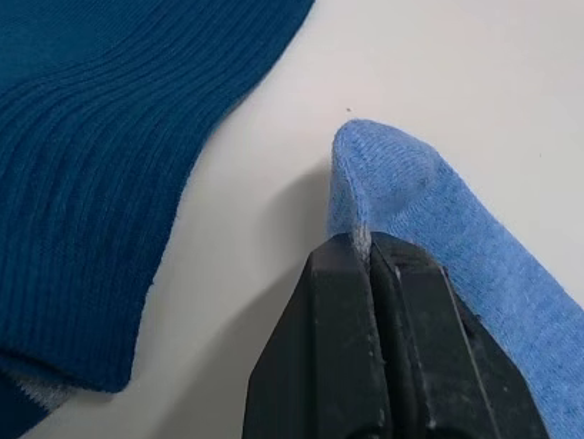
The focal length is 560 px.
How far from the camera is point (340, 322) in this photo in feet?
0.22

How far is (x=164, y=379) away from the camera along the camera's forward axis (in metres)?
0.10

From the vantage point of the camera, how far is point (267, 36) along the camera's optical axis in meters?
0.17

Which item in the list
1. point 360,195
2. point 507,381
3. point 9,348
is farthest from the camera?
point 360,195

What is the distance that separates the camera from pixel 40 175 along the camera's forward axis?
10.3cm

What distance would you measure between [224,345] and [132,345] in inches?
0.70

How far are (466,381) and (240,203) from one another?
0.08 m

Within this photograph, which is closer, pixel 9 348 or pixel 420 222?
pixel 9 348

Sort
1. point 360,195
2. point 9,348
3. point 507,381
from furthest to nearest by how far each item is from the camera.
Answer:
point 360,195
point 9,348
point 507,381

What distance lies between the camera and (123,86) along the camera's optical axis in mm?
128

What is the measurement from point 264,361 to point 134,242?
4.5cm

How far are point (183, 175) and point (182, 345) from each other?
3.4cm

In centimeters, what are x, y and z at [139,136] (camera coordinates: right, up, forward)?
(-3.2, 1.7, 11.9)

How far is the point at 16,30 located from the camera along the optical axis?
5.31 inches

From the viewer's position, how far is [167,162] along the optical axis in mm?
117

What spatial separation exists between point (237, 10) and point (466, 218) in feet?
0.31

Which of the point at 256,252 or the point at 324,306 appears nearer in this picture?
the point at 324,306

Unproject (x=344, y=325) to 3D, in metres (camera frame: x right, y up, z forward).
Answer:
(0.006, -0.012, 0.067)

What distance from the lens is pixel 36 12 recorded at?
14.2 centimetres

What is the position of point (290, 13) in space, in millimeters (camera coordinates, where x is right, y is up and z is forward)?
(-1, 66, 180)

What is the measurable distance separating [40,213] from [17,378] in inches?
1.06

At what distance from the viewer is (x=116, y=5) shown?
151 millimetres

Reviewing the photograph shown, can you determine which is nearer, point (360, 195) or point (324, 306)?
point (324, 306)
